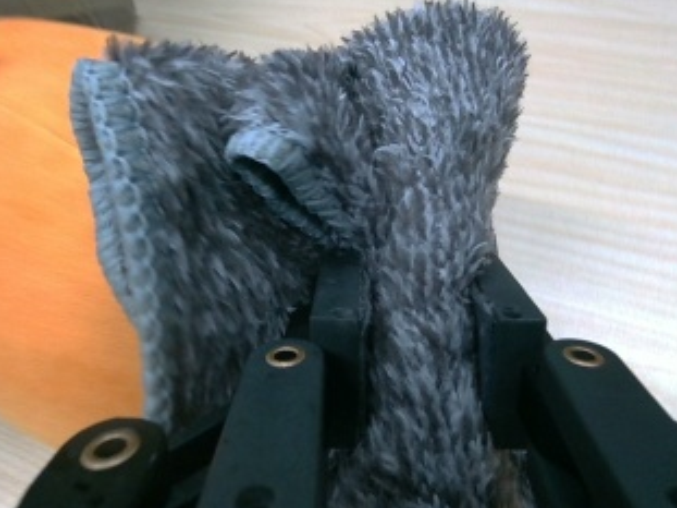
Prompt: Looking at this photo, is the spot at pixel (445, 18) or the spot at pixel (122, 432) farther from where the picture was taken?
Response: The spot at pixel (445, 18)

Prompt: camera to the spot at pixel (46, 339) distance pls
Response: 4.9 inches

Prompt: Please report the distance between the lens and the spot at pixel (155, 254).
Response: 3.4 inches

